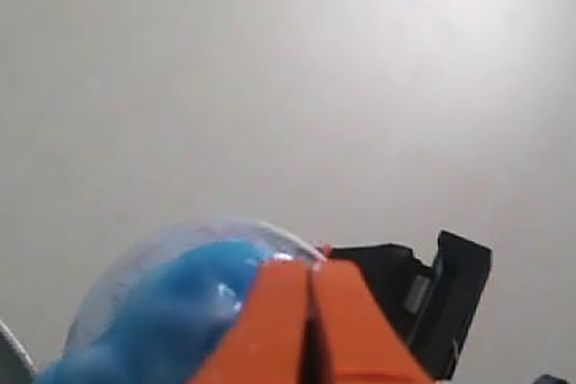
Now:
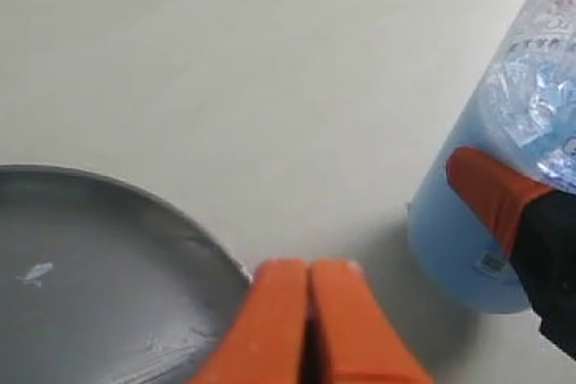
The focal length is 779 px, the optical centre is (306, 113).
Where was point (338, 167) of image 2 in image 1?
[87, 162]
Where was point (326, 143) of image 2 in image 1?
[69, 138]
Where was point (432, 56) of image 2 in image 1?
[181, 24]
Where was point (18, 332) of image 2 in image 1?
out of view
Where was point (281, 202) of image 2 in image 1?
[22, 213]
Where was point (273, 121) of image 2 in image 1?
[3, 122]
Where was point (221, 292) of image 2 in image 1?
out of view
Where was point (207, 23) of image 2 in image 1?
out of view
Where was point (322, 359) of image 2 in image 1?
on the gripper
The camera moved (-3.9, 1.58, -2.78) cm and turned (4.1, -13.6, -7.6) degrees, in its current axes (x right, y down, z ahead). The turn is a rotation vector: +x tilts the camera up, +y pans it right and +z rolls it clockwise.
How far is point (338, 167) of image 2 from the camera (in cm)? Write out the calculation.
In image 1: (87, 162)
Lens distortion: small
Corrected for the turn = (87, 162) rotated by (-4.1, 13.6, 7.6) degrees = (268, 199)
Parallax in x = 268 − 338 = -70 px
Pixels from centre = 268 − 306 = -38 px
Depth = (focal length × move right − pixels from centre × move ahead) ÷ parallax = (779 × (-3.9) − (-38) × (-2.78)) ÷ (-70) = (-3038.1 − 105.64) ÷ (-70) = -3143.74 ÷ (-70) = 44.9 cm
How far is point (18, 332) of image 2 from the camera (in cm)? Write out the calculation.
In image 1: out of view, so can't triangulate
Estimated depth ≈ 36.2 cm
